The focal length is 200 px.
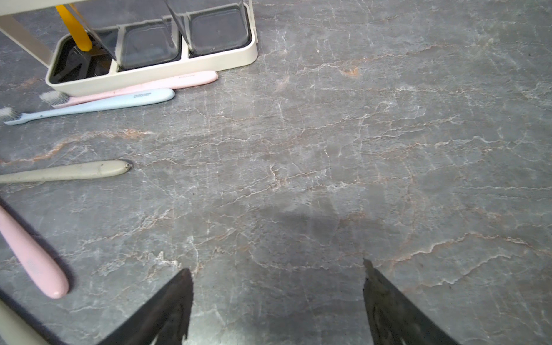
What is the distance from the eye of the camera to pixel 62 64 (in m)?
0.222

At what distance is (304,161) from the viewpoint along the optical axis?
7.23 inches

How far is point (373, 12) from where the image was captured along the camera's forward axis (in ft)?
0.827

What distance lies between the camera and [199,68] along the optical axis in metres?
0.218

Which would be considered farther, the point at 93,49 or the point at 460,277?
the point at 93,49

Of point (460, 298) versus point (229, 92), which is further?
point (229, 92)

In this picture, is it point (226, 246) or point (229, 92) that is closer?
point (226, 246)

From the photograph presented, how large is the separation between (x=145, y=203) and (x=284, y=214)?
0.125 meters

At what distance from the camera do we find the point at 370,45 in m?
0.231

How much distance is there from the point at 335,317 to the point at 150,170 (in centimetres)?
19.4

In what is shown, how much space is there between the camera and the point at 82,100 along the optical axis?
0.217 meters

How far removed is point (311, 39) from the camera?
0.786 ft

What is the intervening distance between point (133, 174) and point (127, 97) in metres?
0.083

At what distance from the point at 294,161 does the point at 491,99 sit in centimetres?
20.9

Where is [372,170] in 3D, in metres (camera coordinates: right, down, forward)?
(0.086, -0.002, 0.178)

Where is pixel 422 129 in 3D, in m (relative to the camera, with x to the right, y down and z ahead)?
(0.141, -0.039, 0.189)

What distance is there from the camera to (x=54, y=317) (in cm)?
15.0
